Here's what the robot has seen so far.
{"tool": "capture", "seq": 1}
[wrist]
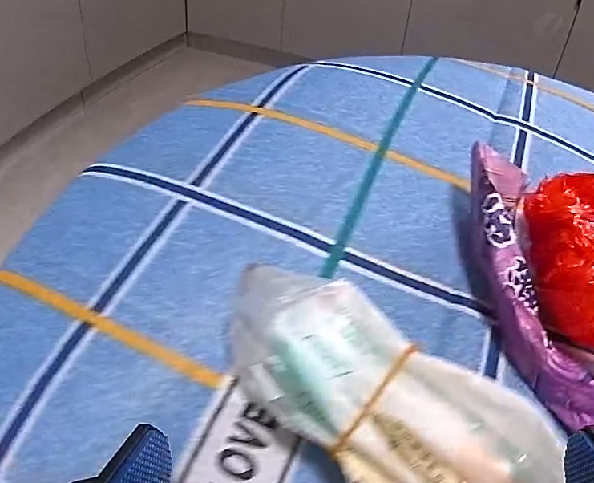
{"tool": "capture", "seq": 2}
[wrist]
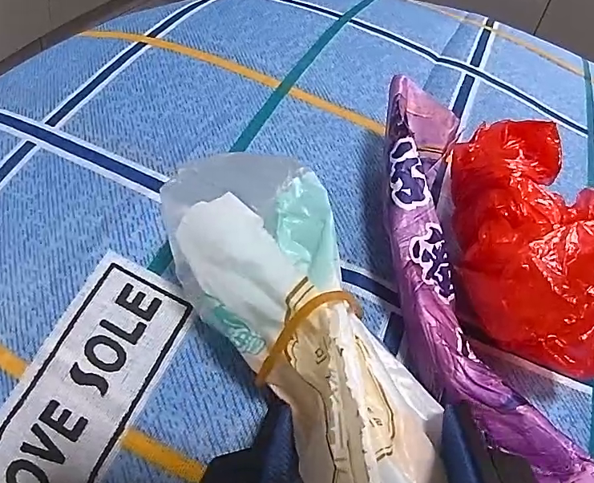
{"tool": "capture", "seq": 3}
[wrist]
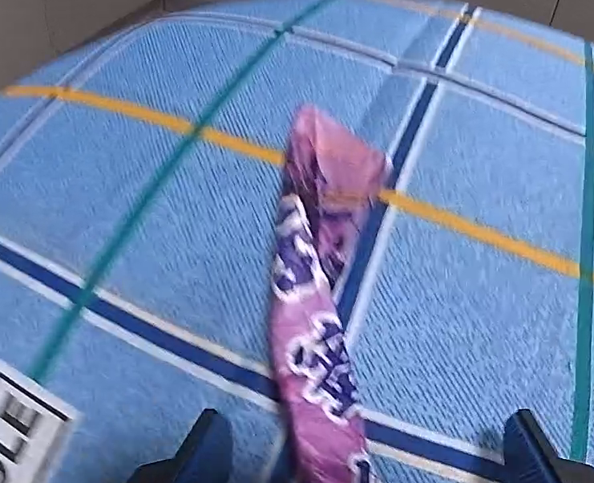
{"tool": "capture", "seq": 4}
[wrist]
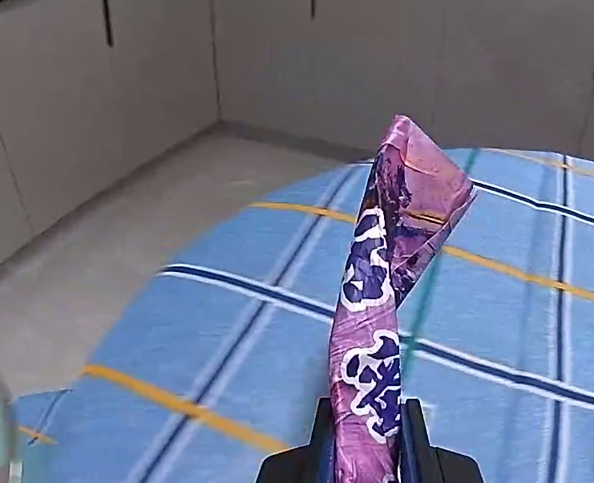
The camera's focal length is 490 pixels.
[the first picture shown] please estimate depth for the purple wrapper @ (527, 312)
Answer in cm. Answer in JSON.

{"answer_cm": 18.0}

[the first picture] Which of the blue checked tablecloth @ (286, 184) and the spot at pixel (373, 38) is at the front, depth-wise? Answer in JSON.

{"answer": "blue checked tablecloth @ (286, 184)"}

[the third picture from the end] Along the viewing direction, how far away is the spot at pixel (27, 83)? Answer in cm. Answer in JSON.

{"answer_cm": 20.3}

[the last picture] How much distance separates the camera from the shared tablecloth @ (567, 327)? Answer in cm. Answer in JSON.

{"answer_cm": 24.1}

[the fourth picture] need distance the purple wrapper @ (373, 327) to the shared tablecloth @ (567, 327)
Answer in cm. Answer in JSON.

{"answer_cm": 18.4}

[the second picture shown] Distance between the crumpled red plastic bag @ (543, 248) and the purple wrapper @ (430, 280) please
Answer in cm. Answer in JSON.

{"answer_cm": 3.5}

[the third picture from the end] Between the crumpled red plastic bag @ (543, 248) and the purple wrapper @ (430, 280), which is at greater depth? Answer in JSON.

{"answer": "purple wrapper"}

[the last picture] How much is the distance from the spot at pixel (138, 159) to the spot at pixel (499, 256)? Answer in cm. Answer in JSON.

{"answer_cm": 145.0}

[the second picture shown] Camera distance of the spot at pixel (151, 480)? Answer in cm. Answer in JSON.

{"answer_cm": 11.3}

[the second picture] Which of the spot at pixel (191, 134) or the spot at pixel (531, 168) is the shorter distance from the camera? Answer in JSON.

{"answer": "spot at pixel (531, 168)"}

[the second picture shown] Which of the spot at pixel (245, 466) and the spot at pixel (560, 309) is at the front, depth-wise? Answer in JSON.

{"answer": "spot at pixel (245, 466)"}

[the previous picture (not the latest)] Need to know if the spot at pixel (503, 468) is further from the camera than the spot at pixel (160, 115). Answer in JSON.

{"answer": false}

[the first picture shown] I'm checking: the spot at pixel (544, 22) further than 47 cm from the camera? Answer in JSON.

{"answer": true}

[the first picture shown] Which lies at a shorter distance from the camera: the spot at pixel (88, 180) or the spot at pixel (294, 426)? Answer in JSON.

{"answer": "spot at pixel (294, 426)"}

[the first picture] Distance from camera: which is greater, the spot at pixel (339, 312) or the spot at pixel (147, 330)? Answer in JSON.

{"answer": "spot at pixel (147, 330)"}

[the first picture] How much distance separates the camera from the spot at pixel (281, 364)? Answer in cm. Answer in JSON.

{"answer_cm": 14.5}

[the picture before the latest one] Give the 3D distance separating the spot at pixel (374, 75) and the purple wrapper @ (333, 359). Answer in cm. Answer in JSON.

{"answer_cm": 14.8}

